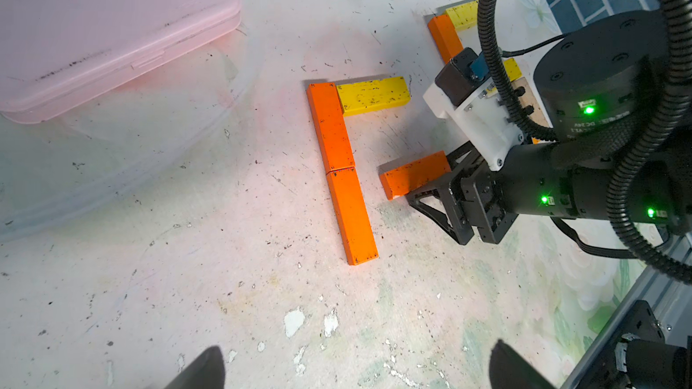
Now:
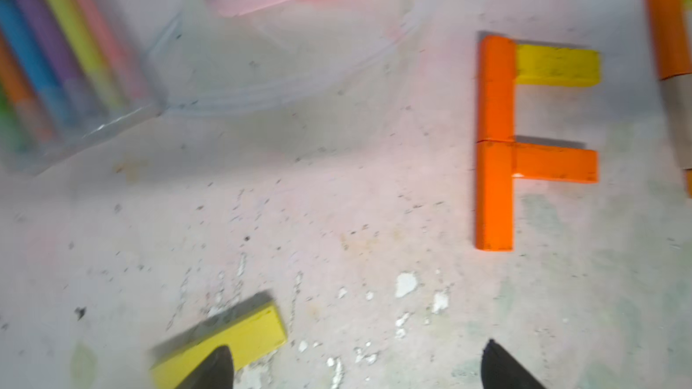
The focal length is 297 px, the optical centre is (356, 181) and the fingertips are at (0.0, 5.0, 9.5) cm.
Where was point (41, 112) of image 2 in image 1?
out of view
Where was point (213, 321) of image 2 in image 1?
out of view
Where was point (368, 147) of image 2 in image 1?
[225, 208]
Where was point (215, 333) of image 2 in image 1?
out of view
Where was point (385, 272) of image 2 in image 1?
[271, 318]
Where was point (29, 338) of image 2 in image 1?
out of view
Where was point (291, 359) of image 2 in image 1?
out of view
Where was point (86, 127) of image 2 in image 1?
out of view
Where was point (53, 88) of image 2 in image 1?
out of view
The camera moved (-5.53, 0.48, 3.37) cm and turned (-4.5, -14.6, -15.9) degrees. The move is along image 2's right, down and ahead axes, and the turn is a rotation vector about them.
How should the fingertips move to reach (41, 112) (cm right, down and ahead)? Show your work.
Match in image 1: out of view, so can't triangulate
Depth by eye ≈ 19.6 cm
Right of the camera ≈ -20.8 cm
Down from the camera ≈ -4.3 cm
From the fingertips = (right, down, depth) − fingertips = (-20.8, -4.3, 19.6) − (0.0, 5.0, 9.5) = (-20.8, -9.3, 10.1) cm
Would closing now pinch that exact spot? no
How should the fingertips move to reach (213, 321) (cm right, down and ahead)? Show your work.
Match in image 1: out of view, so can't triangulate
Depth by eye ≈ 22.0 cm
Right of the camera ≈ -10.5 cm
Down from the camera ≈ 9.7 cm
From the fingertips = (right, down, depth) − fingertips = (-10.5, 9.7, 22.0) − (0.0, 5.0, 9.5) = (-10.5, 4.7, 12.5) cm
Would closing now pinch that exact spot? no
